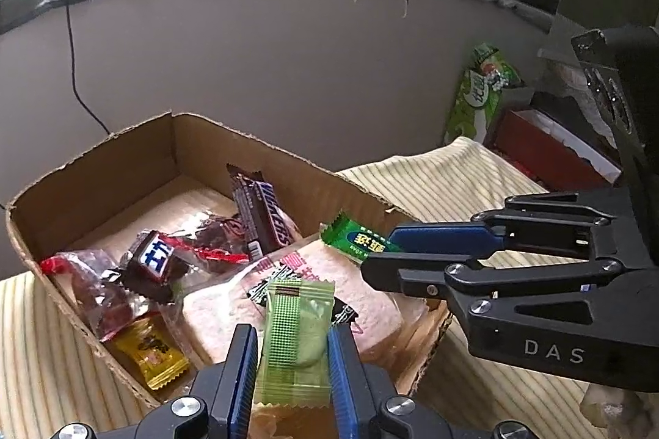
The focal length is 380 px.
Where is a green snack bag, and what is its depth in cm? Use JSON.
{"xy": [294, 377], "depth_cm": 11.5}
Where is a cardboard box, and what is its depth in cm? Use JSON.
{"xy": [162, 170], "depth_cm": 31.0}
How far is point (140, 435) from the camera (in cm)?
6.7
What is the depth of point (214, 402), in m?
0.081
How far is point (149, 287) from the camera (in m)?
0.196
